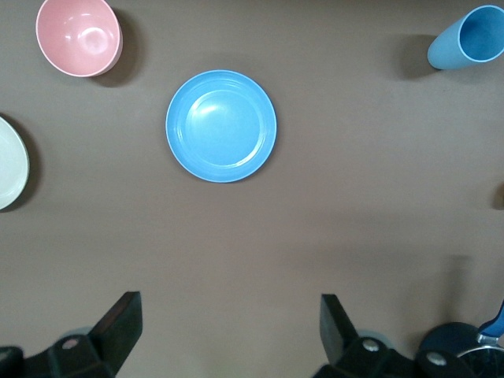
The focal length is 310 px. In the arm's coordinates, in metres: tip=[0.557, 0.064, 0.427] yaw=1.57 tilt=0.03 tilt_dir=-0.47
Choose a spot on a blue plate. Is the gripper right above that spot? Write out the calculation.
Blue plate: pixel (221, 120)
Going straight down, the gripper lands at: (248, 189)
Gap right in the picture ≈ -0.048 m
Gap up in the picture ≈ 0.133 m
Picture right, in the arm's axes = (cos(yaw), sin(yaw)) = (cos(1.57), sin(1.57)) = (0.001, 1.000)
Picture up, in the arm's axes = (-sin(yaw), cos(yaw)) = (-1.000, 0.001)
Move = gap right · picture right + gap up · picture up = -0.048 · (0.001, 1.000) + 0.133 · (-1.000, 0.001) = (-0.133, -0.048) m
Target = tip + move = (0.557, 0.064) + (-0.133, -0.048) = (0.424, 0.016) m
Distance to move = √((-0.133)² + (-0.048)²) = 0.141 m
Lined up (within 0.02 m)? 0.141 ≥ 0.02, so no
